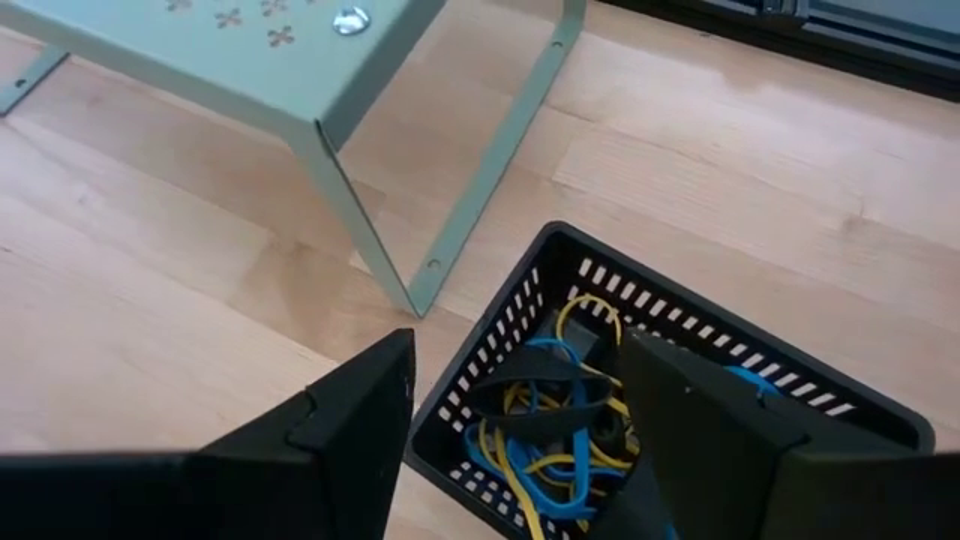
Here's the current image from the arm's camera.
Input: Compute the lateral displacement of the black basket @ (567, 267) from the center of the fingertips. Tell me briefly.
Output: 0.029 m right, more or less.
